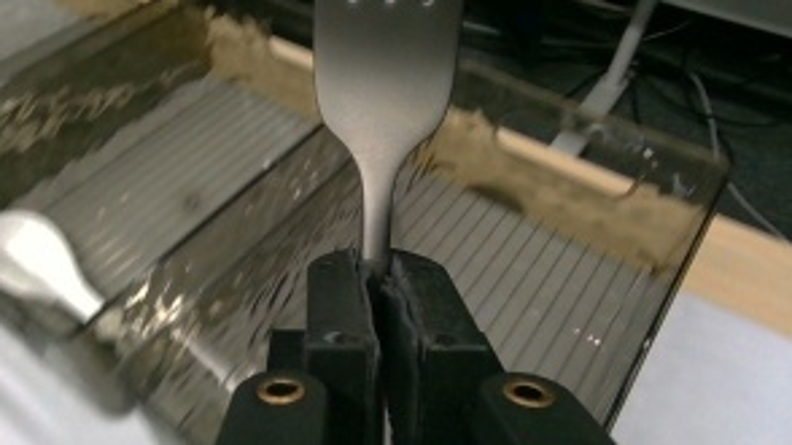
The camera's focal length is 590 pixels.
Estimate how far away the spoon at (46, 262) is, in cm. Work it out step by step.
Real size: about 4.0 cm
Endpoints: (15, 294), (66, 243)
Size in pixels = sqrt((66 - 15)^2 + (294 - 243)^2) = 72 px
Distance from the camera = focal length * real size / size in pixels = 590 * 4.0 / 72 = 32.8 cm
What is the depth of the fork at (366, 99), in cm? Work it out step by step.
Real size: about 2.3 cm
Endpoints: (319, 98), (445, 103)
Size in pixels = sqrt((445 - 319)^2 + (103 - 98)^2) = 126 px
Distance from the camera = focal length * real size / size in pixels = 590 * 2.3 / 126 = 10.8 cm
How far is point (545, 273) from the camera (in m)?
0.336
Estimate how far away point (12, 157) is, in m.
0.386
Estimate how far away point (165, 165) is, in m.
0.397
